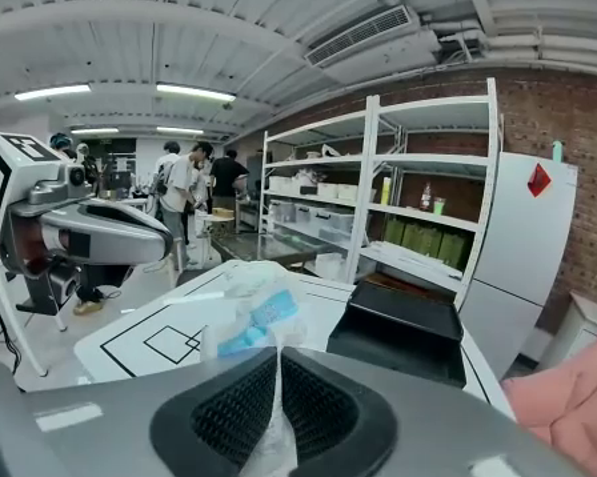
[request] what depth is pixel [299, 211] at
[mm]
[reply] around 2539 mm
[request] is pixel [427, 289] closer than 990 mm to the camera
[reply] no
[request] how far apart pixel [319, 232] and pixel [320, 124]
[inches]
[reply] around 49.6 in
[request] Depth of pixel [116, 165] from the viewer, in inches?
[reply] around 171.0 in
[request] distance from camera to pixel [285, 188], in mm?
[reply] around 2774 mm
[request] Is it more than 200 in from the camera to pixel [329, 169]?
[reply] no
